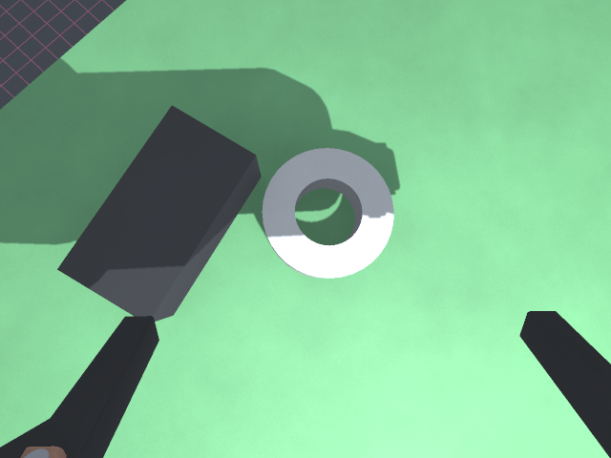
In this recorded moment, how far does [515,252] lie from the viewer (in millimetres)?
195

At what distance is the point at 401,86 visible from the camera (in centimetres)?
20.4

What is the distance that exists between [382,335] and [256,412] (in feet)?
0.24

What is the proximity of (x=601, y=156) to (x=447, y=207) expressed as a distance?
9.4 centimetres

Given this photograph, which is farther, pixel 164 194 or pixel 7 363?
pixel 7 363

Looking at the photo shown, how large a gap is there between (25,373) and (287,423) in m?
0.13

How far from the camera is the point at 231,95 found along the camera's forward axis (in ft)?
0.65

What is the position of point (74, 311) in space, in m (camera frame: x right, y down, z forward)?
(-0.112, 0.040, 0.179)

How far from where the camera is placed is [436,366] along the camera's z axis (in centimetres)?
18.5

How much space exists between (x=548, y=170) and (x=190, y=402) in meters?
0.22

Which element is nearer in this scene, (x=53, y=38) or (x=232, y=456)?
(x=232, y=456)

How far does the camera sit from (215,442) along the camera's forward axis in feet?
0.57

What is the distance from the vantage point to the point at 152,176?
0.15 metres

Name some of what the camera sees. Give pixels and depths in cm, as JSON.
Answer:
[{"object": "block", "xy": [163, 218], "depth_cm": 15.3}]

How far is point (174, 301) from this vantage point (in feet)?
0.55

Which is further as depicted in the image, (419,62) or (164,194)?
(419,62)

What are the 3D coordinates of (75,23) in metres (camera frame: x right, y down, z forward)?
(-0.562, -0.504, 0.900)

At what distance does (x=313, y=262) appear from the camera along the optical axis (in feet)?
0.56
